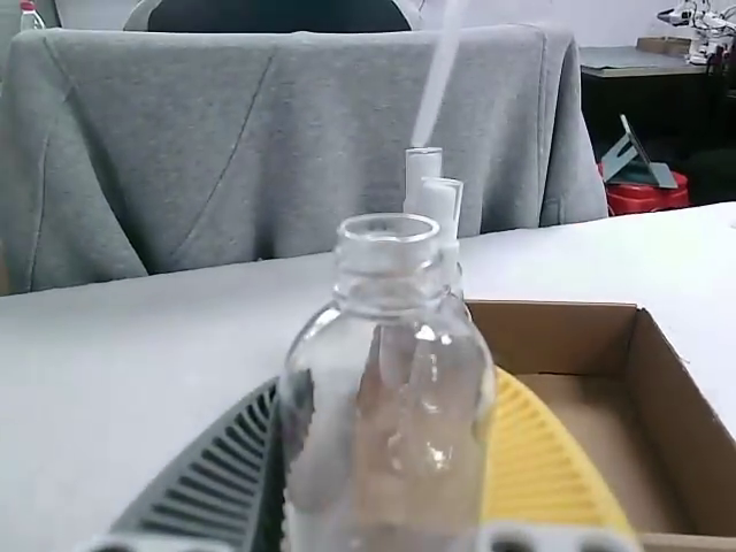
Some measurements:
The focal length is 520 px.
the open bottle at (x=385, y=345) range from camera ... 9.2 cm
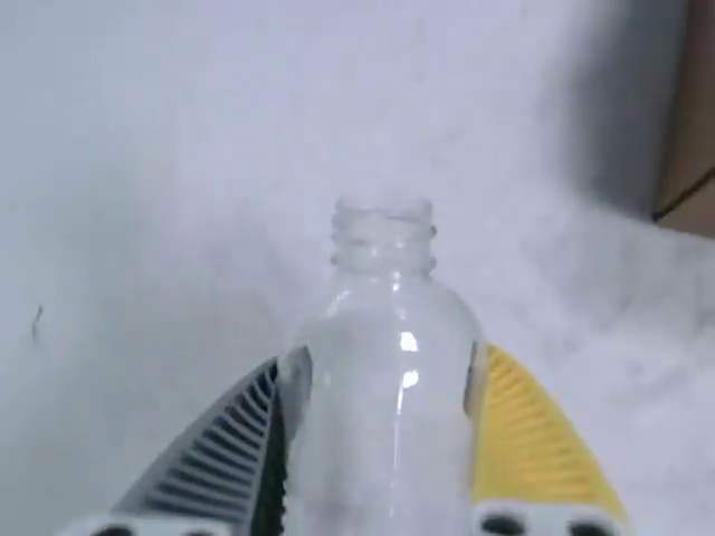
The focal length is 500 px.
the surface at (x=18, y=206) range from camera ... 22.1 cm
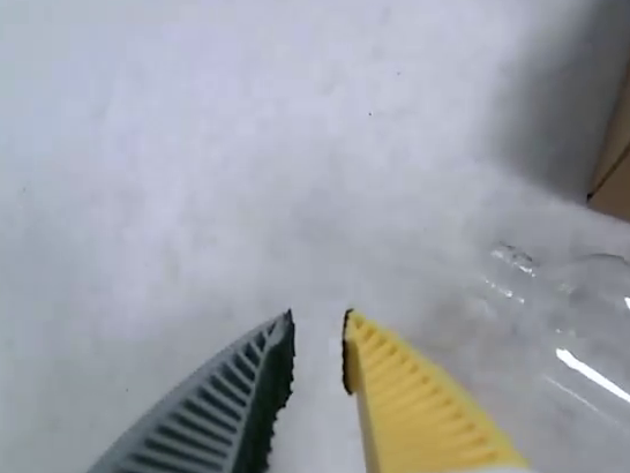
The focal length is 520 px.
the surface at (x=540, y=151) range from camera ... 19.3 cm
